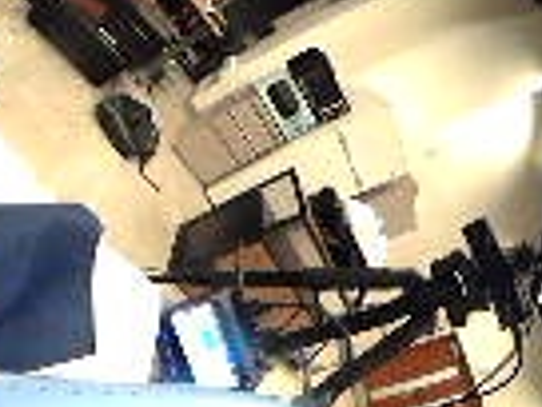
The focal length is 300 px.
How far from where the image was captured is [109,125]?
142.0cm

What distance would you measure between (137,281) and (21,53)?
1.584m

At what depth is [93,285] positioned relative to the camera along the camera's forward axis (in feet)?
0.938

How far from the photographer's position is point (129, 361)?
0.877 ft

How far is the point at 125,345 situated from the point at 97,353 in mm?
40

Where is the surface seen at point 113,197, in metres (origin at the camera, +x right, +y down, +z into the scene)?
(-0.682, -0.052, 1.223)

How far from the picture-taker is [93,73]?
4.906 feet

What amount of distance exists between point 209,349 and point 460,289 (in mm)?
325

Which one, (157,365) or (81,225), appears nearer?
(81,225)

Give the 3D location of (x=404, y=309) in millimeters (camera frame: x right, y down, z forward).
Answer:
(172, 122, 354)

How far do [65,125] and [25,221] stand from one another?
1347mm

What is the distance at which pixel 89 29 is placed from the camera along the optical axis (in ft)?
4.431

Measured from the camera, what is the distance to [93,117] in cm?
140.5

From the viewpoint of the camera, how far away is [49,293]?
0.205 metres

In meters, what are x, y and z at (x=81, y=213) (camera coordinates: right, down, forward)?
(-0.156, 0.002, 0.221)

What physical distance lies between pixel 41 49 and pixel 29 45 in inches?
3.19

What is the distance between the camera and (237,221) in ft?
4.385

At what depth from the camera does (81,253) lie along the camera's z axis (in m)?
0.229

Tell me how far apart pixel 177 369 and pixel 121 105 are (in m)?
1.556
